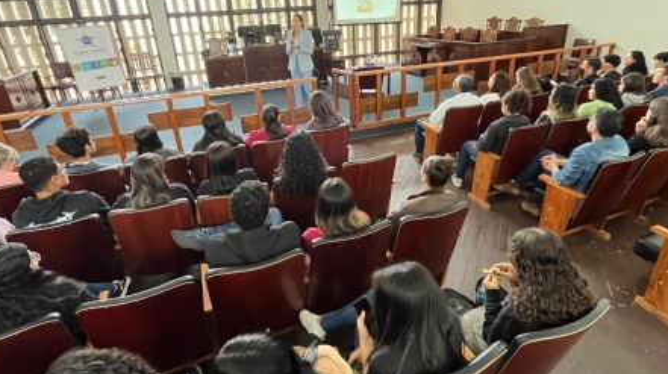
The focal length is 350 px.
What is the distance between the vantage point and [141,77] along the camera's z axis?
7.31 meters

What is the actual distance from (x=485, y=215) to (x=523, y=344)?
1933 millimetres

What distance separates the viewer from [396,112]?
490cm

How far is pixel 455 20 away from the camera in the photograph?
978 cm

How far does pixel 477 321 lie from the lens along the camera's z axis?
1330mm

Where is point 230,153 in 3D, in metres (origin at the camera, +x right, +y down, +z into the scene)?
(-0.58, -0.19, 1.99)

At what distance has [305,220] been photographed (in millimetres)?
2209

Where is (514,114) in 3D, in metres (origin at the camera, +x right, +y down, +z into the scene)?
(1.42, -0.58, 2.75)

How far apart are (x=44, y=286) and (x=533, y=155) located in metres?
3.04

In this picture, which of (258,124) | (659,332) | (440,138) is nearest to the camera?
(659,332)

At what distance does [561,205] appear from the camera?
89.7 inches

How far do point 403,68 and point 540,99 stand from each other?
151 cm

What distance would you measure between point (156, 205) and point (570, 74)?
7.02 meters

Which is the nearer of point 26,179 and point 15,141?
point 26,179

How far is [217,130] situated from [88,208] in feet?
3.36

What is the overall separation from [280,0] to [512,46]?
18.1 feet

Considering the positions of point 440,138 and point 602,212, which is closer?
point 602,212

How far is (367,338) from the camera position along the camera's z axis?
1.22 meters

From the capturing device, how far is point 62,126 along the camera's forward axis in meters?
5.63

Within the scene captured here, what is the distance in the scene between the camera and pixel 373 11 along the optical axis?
7834 mm

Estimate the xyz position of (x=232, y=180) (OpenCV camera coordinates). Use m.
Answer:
(-0.58, -0.04, 2.02)

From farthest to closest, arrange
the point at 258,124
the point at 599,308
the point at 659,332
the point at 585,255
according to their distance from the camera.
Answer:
the point at 258,124, the point at 585,255, the point at 659,332, the point at 599,308

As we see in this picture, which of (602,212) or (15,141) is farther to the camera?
(15,141)
